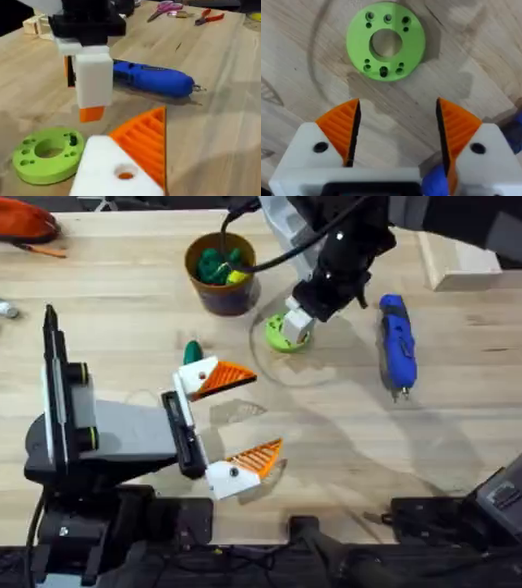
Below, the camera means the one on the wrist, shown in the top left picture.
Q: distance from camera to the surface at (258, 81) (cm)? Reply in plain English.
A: Somewhere near 54.2 cm.
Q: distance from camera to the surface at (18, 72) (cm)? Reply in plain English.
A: Somewhere near 59.3 cm.
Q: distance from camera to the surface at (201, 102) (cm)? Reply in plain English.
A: Somewhere near 49.1 cm.
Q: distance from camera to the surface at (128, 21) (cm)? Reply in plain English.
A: Somewhere near 83.6 cm.
